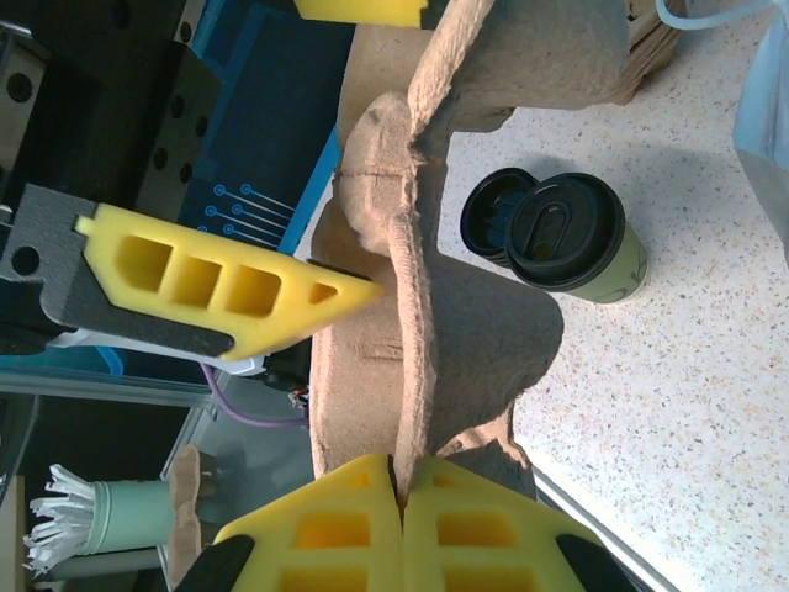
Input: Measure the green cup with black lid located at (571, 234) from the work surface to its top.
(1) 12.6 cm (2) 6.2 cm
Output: (1)
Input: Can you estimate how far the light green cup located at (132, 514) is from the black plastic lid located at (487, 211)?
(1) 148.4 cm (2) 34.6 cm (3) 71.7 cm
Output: (3)
